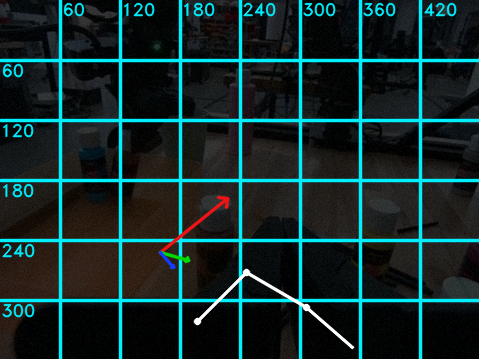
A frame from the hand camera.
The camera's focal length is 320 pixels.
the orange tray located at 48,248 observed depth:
14 inches
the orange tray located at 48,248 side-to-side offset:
Left 9 inches
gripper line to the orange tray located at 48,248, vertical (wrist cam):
Down 5 inches
